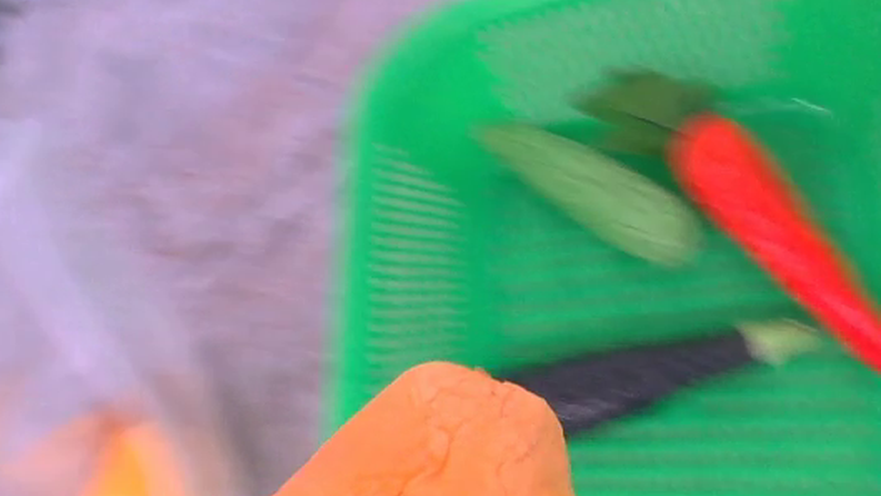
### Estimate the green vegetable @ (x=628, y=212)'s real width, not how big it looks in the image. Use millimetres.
34

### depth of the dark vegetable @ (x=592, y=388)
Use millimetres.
299

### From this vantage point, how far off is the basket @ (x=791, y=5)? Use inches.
10.9

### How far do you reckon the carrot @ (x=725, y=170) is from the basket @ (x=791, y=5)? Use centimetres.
7.3

